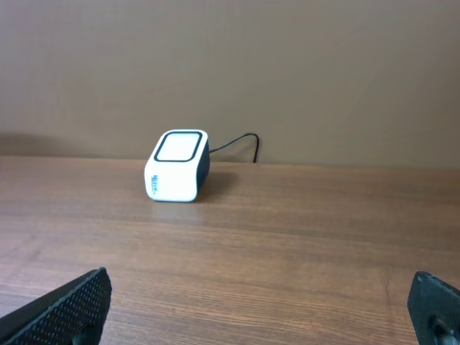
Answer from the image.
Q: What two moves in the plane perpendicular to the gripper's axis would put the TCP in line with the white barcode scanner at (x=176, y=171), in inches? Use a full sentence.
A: In the gripper's frame, pointing the fingers straight at the white barcode scanner at (x=176, y=171) calls for a shift of 5.3 in to the left and 5.2 in down.
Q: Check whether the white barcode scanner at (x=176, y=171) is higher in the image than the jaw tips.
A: Yes.
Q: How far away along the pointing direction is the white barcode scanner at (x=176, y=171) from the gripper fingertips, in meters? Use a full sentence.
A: Counting only the direction the gripper points, the white barcode scanner at (x=176, y=171) is ahead of the jaw tips by 0.376 m.
